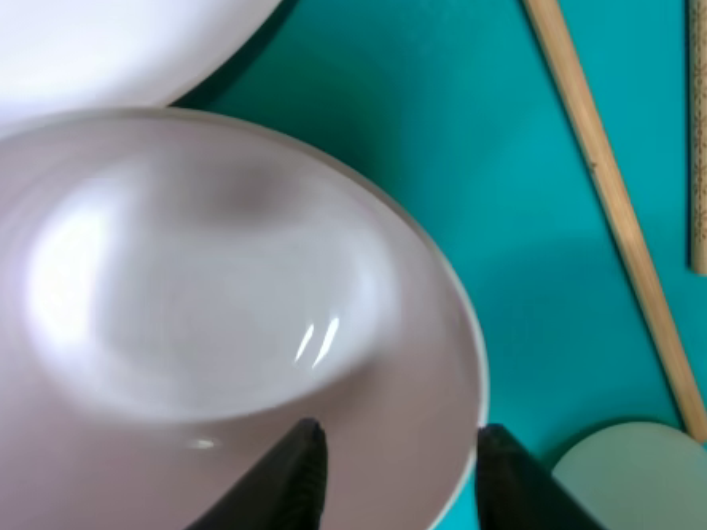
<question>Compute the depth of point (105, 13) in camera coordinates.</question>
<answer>12.1 cm</answer>
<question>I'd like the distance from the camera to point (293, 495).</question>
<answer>7.1 cm</answer>
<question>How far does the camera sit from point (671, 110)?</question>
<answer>12.9 cm</answer>
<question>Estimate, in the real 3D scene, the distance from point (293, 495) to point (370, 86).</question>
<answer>9.7 cm</answer>
